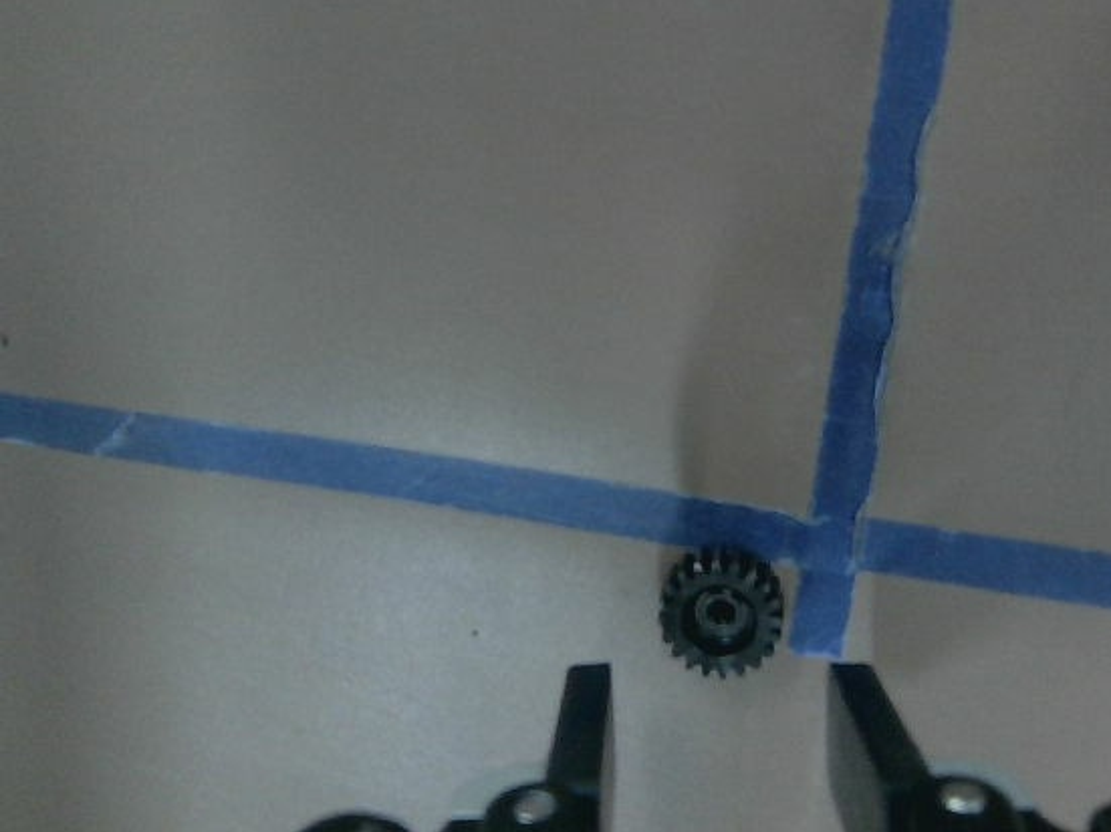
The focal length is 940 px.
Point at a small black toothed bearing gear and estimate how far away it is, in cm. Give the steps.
Location: (722, 595)
Edges: (715, 671), (728, 550)
Span in the image = √((728 - 715)² + (671 - 550)²) = 122 px
Physical span ≈ 2.1 cm
Distance = focal length × physical span / span in the image = 940 × 2.1 / 122 = 16.2 cm
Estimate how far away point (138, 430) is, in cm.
18.4
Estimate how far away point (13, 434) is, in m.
0.188
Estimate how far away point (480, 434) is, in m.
0.174
